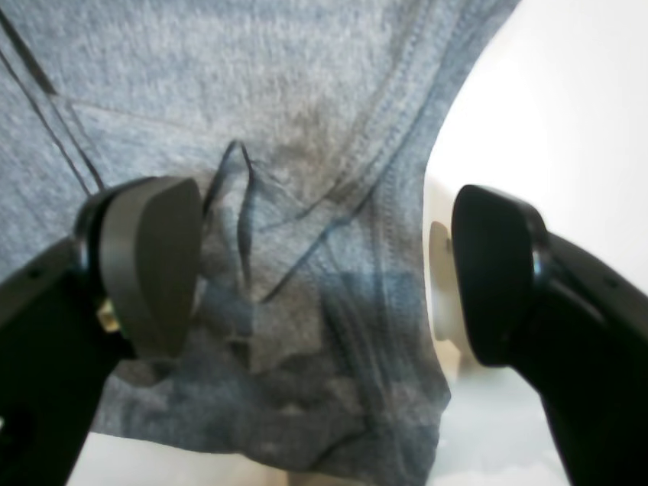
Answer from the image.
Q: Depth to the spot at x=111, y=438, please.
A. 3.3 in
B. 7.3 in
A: B
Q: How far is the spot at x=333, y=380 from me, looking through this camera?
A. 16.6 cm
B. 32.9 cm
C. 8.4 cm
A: A
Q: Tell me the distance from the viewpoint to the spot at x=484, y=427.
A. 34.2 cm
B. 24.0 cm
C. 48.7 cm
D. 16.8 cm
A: D
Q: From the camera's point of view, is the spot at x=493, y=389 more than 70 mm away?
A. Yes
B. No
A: A
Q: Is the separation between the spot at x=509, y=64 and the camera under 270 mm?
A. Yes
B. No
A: A
